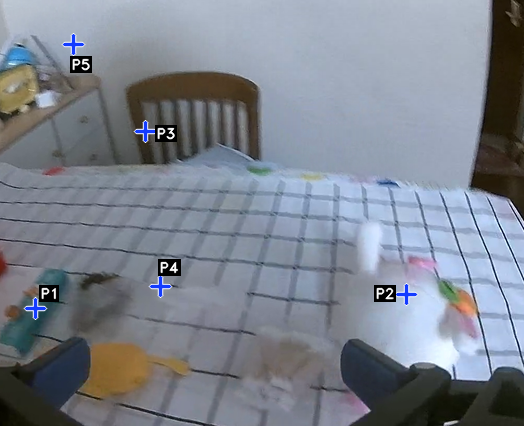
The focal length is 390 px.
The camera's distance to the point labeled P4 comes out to 385 millimetres.
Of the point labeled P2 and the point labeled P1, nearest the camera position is the point labeled P2.
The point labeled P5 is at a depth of 1139 millimetres.
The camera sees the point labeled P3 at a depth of 1233 millimetres.
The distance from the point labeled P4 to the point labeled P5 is 1137 millimetres.
